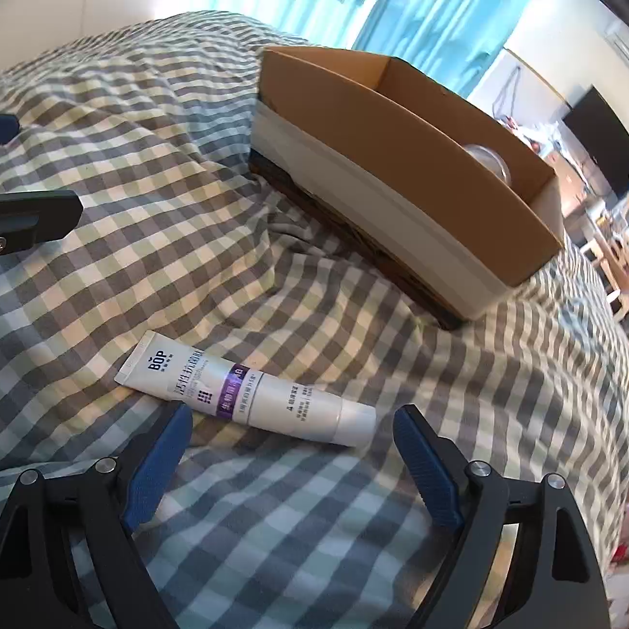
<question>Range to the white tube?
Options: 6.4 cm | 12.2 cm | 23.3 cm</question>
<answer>12.2 cm</answer>
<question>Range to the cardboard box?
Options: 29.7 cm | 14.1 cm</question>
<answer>14.1 cm</answer>
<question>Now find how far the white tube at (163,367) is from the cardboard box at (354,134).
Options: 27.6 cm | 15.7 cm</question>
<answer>15.7 cm</answer>
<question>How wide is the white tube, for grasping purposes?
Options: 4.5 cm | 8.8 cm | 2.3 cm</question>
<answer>2.3 cm</answer>
